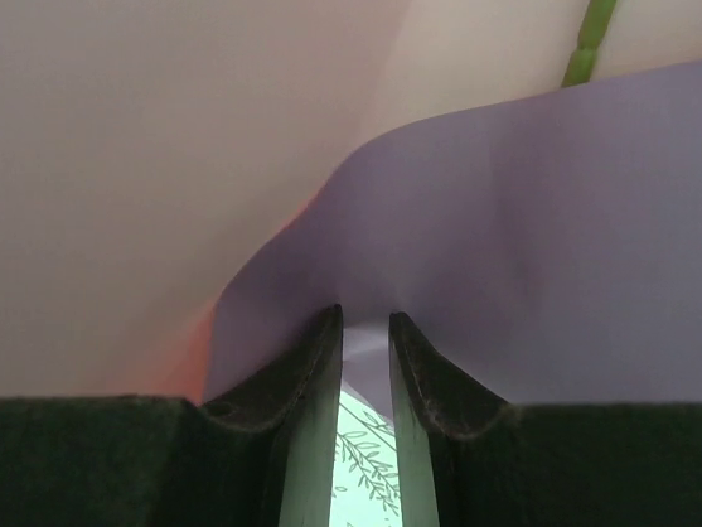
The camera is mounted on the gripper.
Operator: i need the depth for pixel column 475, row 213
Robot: 0.124 meters
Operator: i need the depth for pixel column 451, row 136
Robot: 0.122 meters
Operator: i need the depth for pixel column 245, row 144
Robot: 0.159 meters
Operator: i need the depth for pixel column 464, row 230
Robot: 0.127 meters
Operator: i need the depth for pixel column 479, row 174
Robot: 0.121 meters
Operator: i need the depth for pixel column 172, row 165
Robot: 0.179 meters
